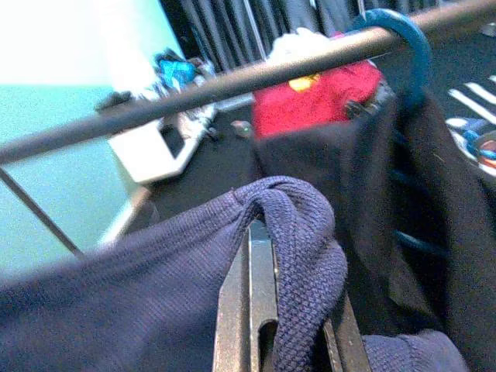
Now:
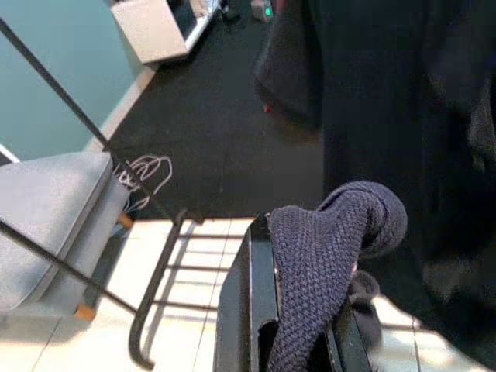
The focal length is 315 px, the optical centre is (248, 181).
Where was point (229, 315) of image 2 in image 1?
on the gripper
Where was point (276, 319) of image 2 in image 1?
on the gripper
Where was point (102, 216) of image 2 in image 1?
hidden
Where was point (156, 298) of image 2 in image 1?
out of view
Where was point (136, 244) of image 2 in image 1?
out of view
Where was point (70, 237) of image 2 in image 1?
out of view
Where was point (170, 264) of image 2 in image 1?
out of view
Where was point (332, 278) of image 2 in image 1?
on the gripper
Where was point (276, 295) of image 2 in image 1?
on the gripper
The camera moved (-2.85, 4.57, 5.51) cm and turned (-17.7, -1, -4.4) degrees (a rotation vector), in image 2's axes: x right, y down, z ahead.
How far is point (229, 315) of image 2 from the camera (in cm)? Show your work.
Same point in image 1: it moves with the camera, so can't triangulate
Depth ≈ 6.6 cm
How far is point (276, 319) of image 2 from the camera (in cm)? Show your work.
Same point in image 1: it moves with the camera, so can't triangulate
Depth ≈ 6.1 cm
